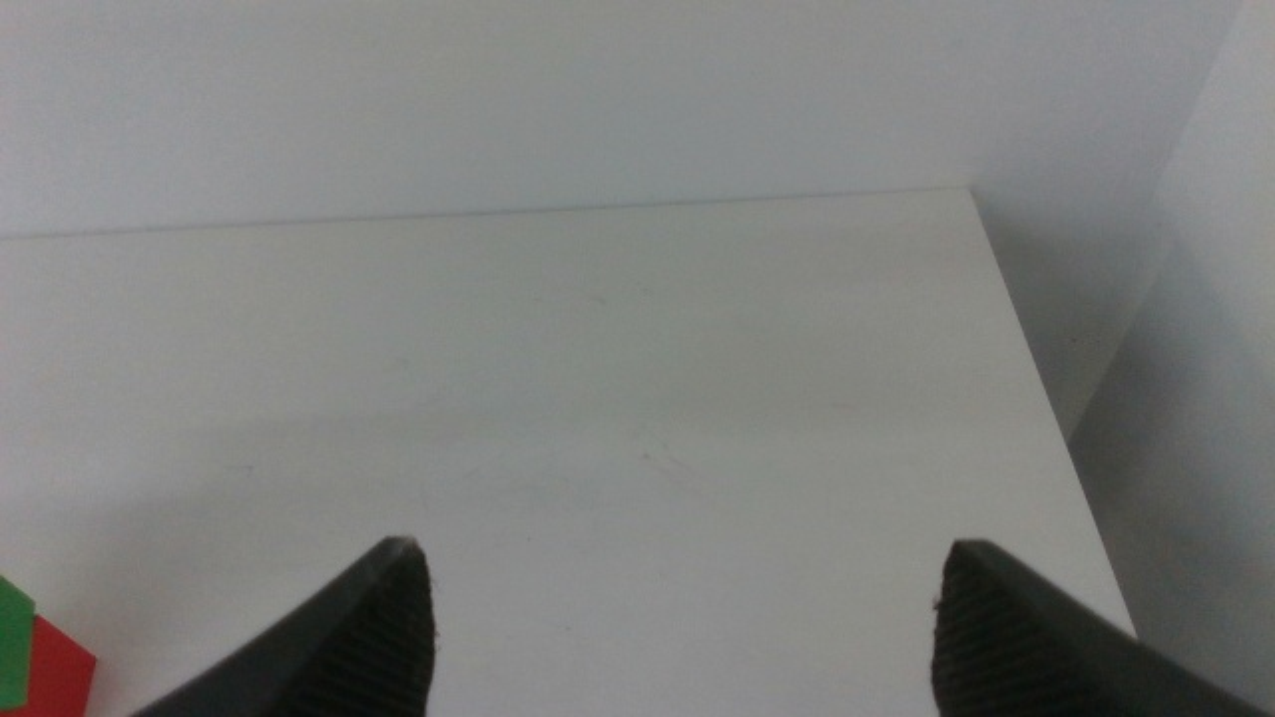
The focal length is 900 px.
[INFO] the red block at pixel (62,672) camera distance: 417 mm.
